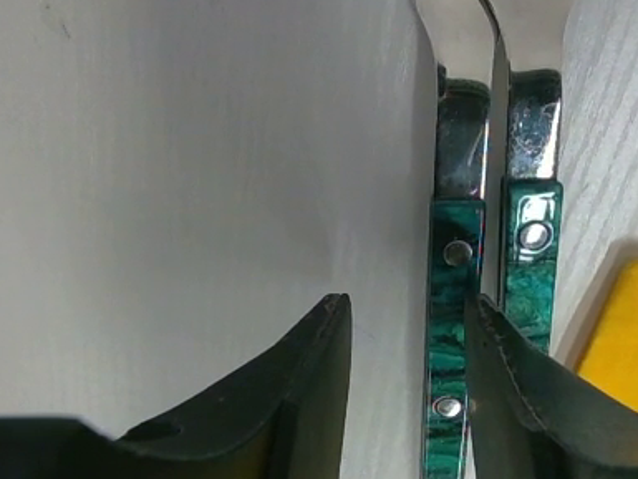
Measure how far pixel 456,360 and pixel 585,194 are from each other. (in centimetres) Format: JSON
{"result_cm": 5}
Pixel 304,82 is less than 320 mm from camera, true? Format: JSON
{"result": true}
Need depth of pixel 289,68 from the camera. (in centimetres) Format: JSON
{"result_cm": 14}
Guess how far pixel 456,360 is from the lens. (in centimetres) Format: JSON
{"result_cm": 16}
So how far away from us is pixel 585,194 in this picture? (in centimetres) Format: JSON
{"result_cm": 14}
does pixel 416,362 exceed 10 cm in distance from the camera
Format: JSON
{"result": true}
